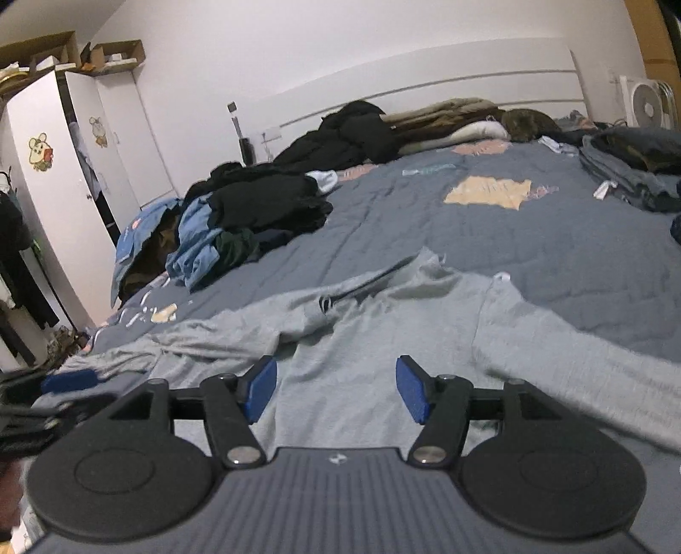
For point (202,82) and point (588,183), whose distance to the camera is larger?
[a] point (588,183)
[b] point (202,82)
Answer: b
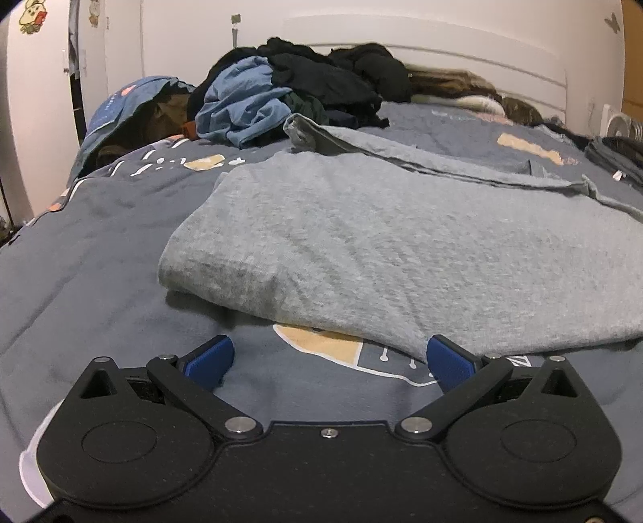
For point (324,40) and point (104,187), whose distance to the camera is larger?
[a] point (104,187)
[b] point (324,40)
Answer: b
